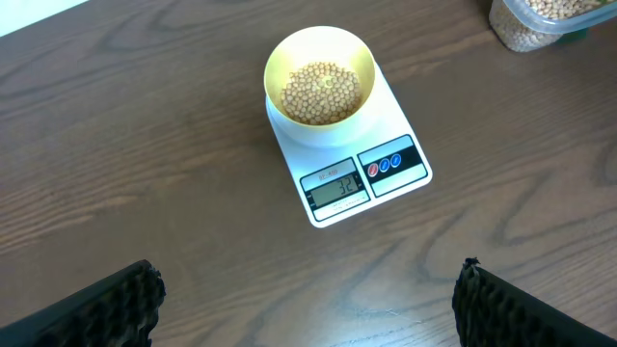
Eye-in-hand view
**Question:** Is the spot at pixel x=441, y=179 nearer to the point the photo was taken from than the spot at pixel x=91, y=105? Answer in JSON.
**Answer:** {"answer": true}

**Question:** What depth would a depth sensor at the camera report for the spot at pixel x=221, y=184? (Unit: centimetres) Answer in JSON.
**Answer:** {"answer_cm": 39.4}

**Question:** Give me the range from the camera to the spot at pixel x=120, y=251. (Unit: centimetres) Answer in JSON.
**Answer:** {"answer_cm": 38.3}

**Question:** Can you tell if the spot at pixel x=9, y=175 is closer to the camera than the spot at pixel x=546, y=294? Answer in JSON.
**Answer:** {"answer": false}

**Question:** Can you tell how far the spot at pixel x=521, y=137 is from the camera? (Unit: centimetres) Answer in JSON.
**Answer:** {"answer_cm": 37.6}

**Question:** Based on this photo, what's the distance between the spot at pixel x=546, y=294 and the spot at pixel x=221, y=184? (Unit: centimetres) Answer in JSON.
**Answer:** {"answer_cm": 38.7}

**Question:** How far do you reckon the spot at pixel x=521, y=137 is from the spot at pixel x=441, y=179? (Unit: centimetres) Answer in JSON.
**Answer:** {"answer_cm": 11.3}

